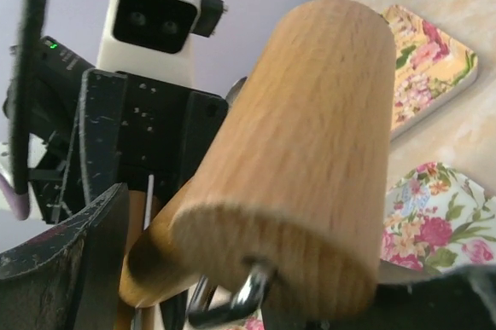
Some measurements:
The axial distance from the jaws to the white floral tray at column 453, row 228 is 4.7 cm.
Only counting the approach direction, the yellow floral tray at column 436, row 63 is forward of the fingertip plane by 22.9 cm.
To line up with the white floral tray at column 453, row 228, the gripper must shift right.
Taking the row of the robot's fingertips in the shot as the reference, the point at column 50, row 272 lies below it.
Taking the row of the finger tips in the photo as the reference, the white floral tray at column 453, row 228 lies below it.
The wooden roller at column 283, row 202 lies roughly 8.7 cm from the fingertips.
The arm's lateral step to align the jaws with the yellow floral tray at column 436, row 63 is 25.4 cm to the right.
